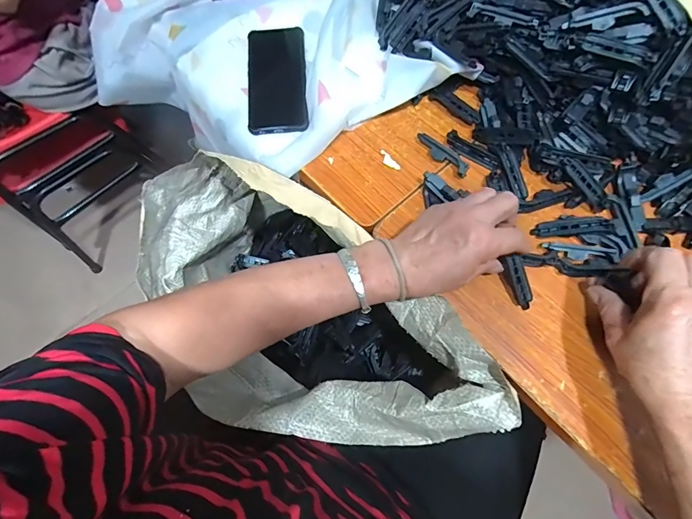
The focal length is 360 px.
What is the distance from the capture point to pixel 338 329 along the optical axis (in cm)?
45.1

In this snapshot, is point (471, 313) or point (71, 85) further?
point (71, 85)

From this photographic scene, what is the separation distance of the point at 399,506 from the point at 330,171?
1.213 feet

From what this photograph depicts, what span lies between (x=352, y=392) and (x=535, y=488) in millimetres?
721

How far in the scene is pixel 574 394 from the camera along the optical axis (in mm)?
344

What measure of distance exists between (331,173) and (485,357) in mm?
263

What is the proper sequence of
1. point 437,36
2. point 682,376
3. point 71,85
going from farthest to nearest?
1. point 71,85
2. point 437,36
3. point 682,376

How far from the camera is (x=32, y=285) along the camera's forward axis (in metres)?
1.410

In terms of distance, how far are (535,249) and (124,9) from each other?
0.632 meters

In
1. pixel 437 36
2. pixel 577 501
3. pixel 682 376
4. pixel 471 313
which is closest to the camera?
pixel 682 376

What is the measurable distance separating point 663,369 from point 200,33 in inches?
24.79

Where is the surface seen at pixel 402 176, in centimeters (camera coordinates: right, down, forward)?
(6.8, -9.8, 43.1)

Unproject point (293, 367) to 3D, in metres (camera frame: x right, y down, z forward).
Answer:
(-0.066, 0.136, 0.457)

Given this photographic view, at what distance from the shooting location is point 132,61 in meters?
0.531

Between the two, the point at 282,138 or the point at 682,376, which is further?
the point at 282,138

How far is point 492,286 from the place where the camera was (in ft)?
1.226

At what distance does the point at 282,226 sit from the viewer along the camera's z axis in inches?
23.31

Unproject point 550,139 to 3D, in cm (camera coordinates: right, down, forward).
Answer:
(22.5, -13.1, 39.8)

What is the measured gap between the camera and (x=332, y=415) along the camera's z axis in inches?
14.37

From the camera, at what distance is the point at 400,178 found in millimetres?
430

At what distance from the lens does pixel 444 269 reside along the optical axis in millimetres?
315

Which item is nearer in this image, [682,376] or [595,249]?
[682,376]

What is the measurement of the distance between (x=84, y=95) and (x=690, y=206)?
3.156 feet
